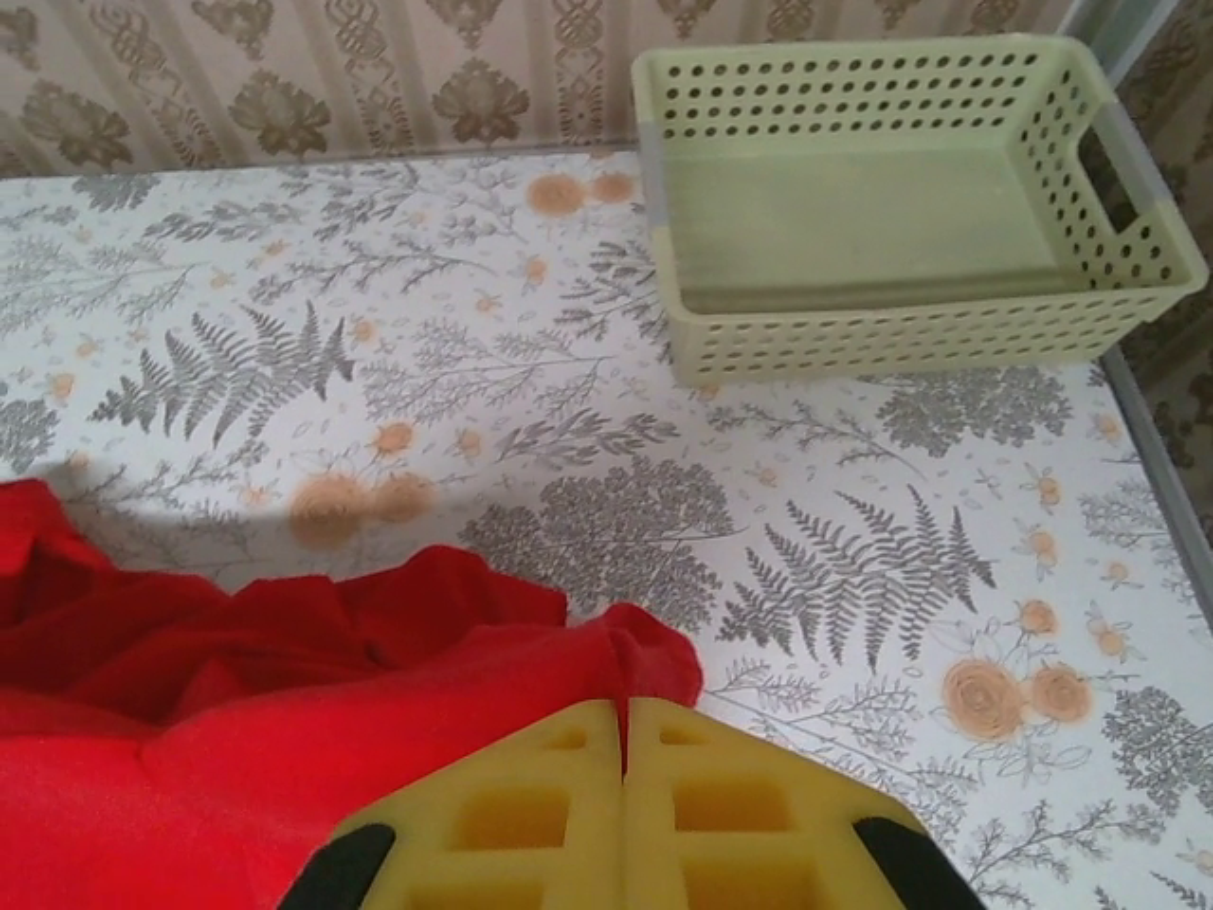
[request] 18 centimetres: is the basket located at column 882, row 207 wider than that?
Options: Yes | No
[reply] Yes
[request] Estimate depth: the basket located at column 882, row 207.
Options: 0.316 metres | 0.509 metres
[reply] 0.509 metres
